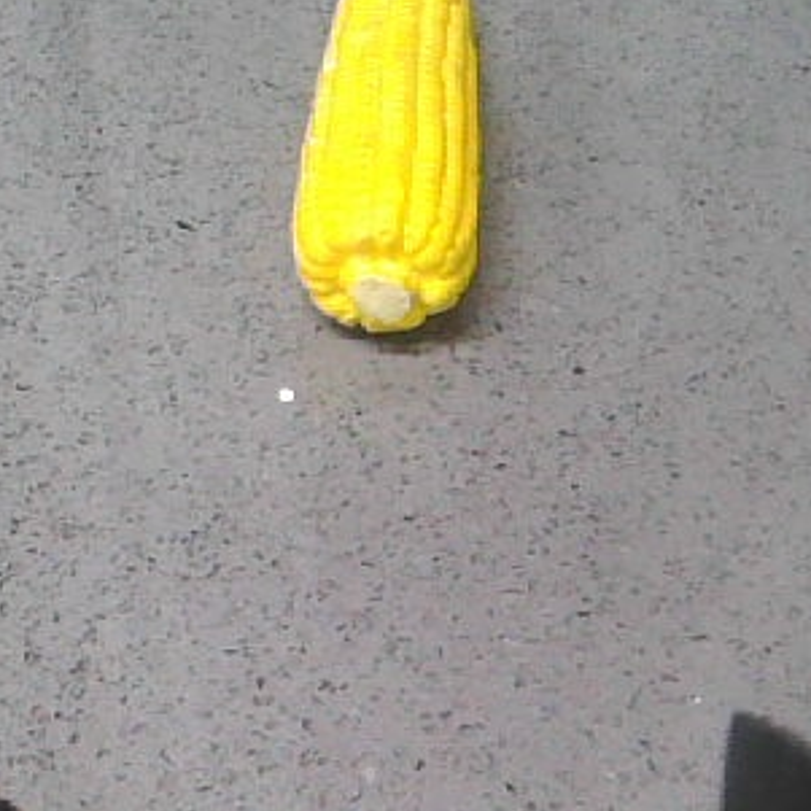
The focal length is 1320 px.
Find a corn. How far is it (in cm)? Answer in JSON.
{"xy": [389, 198], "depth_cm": 34.8}
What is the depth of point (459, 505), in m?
0.34
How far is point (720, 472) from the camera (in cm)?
35.3
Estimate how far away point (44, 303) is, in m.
0.38
